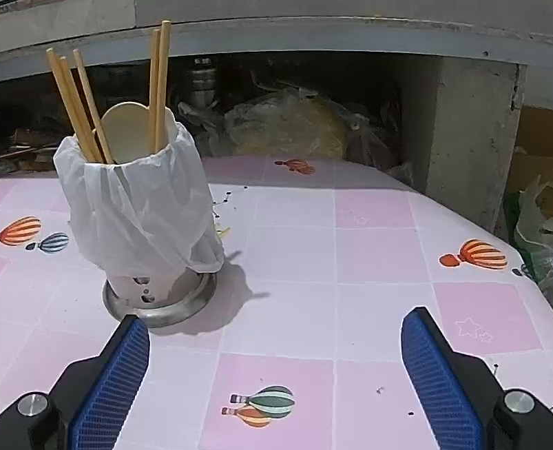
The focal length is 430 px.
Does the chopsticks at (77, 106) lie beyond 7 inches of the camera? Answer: Yep
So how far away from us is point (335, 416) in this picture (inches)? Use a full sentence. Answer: Looking through the camera, point (335, 416) is about 11.9 inches away.
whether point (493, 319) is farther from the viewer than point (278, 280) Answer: Nope
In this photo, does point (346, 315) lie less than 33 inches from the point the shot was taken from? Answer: Yep
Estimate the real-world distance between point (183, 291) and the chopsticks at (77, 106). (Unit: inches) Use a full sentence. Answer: From point (183, 291) to the chopsticks at (77, 106) it is 7.7 inches.
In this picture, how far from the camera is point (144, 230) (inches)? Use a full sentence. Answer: From the lens, point (144, 230) is about 12.5 inches away.
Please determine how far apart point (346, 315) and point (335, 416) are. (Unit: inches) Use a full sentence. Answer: Measured in 3D, the distance from point (346, 315) to point (335, 416) is 4.3 inches.
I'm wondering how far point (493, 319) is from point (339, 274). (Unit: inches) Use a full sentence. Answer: The straight-line distance between point (339, 274) and point (493, 319) is 6.6 inches.
